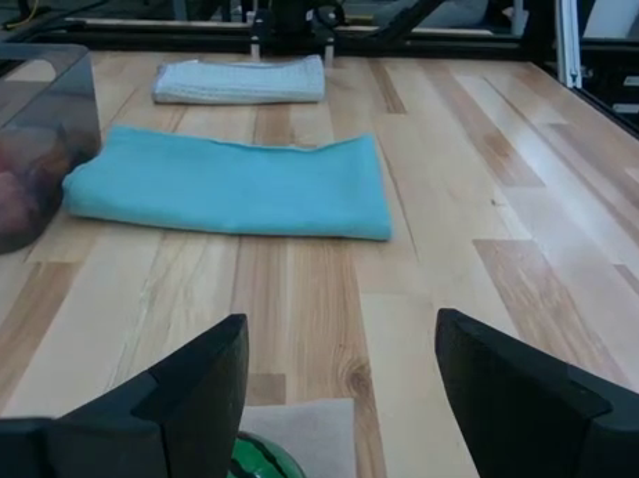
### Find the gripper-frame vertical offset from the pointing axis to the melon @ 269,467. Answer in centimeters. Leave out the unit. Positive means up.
-4.4

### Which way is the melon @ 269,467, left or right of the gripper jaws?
left

